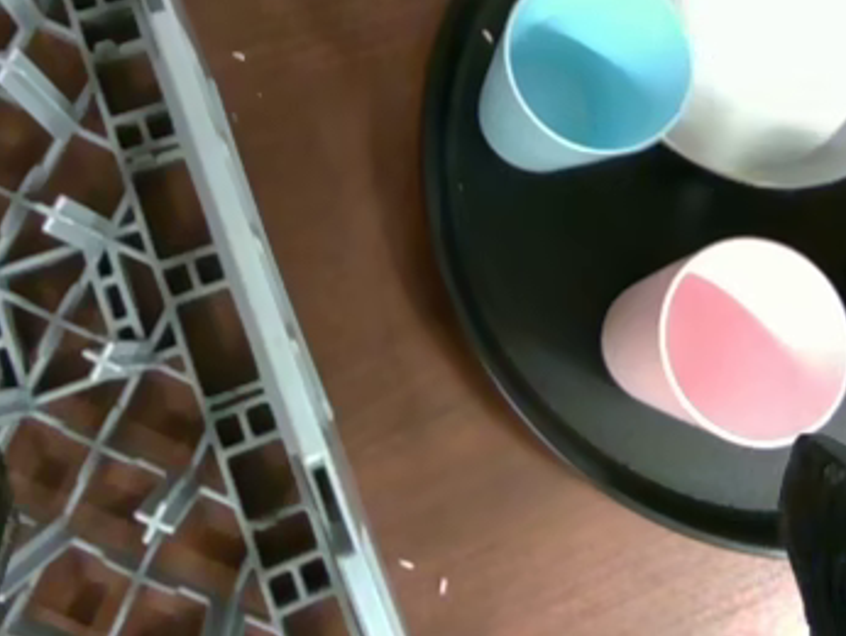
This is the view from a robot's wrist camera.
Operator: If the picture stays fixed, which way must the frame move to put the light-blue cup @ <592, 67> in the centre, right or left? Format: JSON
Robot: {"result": "right"}
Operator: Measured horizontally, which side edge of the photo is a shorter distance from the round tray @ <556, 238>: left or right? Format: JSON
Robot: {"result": "right"}
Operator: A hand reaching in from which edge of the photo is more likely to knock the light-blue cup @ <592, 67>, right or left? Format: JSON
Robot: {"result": "right"}
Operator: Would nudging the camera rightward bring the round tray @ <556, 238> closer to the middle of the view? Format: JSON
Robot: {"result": "yes"}
